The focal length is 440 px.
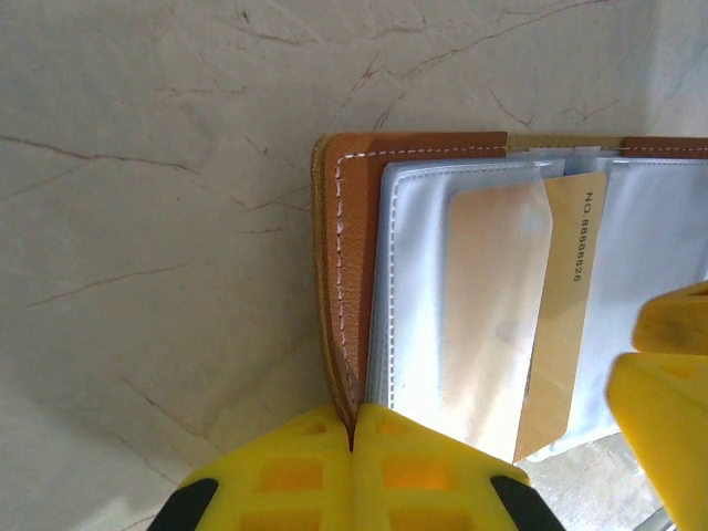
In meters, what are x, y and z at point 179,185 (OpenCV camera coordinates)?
(-0.028, -0.014, 0.072)

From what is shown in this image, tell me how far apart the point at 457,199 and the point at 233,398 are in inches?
2.38

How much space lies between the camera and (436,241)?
8.7cm

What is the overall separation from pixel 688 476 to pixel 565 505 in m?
0.130

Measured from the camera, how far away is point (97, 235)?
67 mm

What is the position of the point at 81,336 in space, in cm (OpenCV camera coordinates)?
(-4.3, 1.1, 7.0)

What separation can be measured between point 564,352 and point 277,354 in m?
0.086

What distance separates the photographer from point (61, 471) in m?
0.074

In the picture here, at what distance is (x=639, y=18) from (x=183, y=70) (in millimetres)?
127

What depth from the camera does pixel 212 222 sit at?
7.6 cm

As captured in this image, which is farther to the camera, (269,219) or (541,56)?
(541,56)

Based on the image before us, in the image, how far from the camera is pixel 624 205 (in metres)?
0.122

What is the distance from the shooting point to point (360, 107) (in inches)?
3.33

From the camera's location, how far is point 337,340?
3.10 inches

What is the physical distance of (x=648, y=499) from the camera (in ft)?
0.805

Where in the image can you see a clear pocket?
[487, 300]

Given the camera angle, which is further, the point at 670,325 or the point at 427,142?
the point at 670,325

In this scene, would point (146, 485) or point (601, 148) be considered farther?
point (601, 148)
